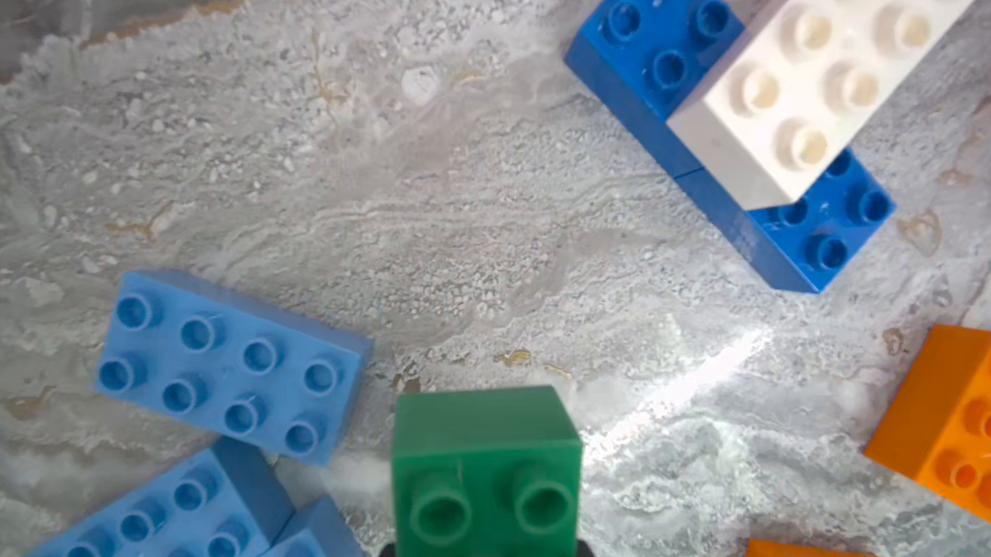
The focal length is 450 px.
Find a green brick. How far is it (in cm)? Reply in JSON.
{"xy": [485, 449], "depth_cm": 7.0}
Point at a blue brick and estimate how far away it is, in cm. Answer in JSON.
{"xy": [211, 356], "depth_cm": 11.9}
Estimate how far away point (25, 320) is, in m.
0.13
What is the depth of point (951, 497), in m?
0.14
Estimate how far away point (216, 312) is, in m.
0.12
